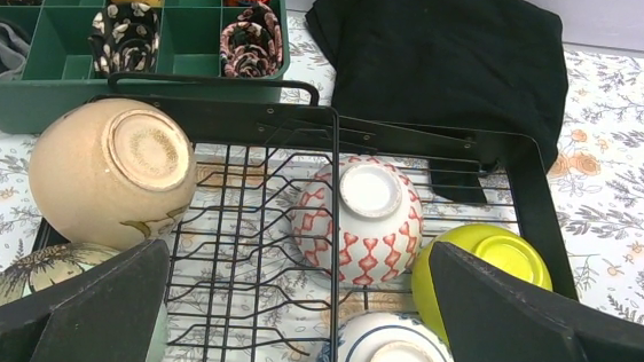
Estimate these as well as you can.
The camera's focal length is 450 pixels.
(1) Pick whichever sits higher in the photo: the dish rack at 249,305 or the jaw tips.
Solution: the jaw tips
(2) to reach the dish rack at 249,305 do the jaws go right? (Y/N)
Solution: N
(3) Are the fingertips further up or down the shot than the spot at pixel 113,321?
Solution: up
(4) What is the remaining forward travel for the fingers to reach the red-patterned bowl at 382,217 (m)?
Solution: approx. 0.128 m
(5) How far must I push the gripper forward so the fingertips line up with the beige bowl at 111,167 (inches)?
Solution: approx. 4.4 in
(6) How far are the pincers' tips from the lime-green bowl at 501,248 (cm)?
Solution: approx. 23.8 cm
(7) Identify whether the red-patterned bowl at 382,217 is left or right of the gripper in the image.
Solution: right
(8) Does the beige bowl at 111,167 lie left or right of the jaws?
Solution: left
